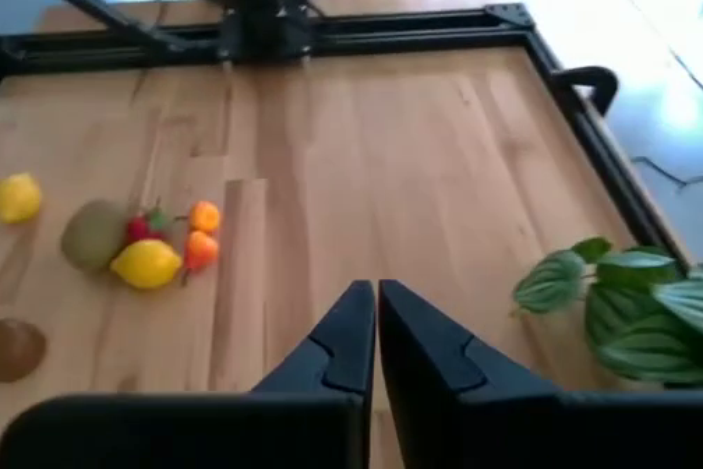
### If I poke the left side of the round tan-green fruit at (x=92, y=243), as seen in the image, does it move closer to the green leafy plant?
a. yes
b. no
a. yes

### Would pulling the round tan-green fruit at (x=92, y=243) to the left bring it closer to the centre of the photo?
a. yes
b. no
b. no

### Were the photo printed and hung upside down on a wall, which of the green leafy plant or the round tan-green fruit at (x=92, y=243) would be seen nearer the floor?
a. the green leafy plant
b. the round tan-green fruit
b. the round tan-green fruit

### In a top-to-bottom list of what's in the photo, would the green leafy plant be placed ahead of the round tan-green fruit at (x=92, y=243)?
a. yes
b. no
b. no

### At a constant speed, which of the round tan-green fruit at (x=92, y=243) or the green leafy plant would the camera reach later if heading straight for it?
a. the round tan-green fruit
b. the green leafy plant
a. the round tan-green fruit

